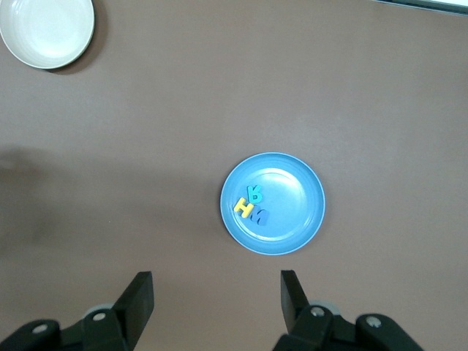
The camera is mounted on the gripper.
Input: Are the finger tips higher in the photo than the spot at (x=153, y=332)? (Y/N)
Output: Y.
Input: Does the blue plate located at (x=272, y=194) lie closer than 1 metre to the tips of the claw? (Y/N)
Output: Y.
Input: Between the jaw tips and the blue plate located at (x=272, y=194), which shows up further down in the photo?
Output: The jaw tips.
